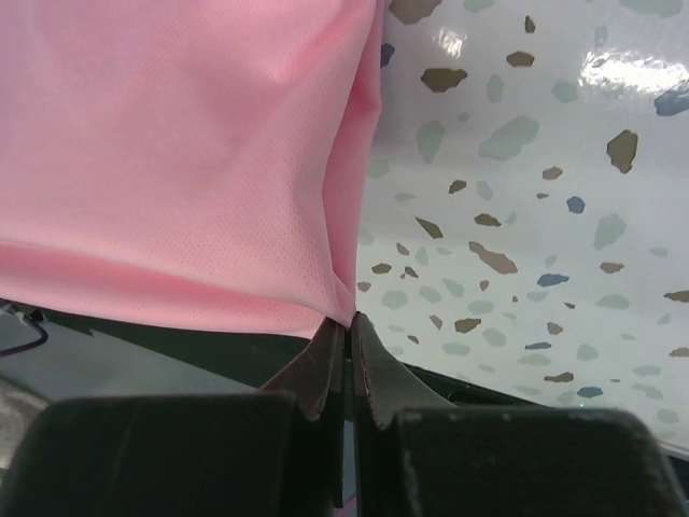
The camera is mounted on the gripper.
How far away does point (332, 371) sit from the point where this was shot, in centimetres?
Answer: It's about 8.9 cm away.
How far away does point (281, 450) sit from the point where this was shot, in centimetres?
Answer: It's about 3.4 cm away.
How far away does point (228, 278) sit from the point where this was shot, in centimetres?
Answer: It's about 14.0 cm away.
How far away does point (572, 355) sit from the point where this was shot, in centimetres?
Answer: It's about 26.6 cm away.
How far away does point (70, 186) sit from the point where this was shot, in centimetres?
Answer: It's about 16.2 cm away.
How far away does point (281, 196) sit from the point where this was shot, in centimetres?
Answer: It's about 13.1 cm away.
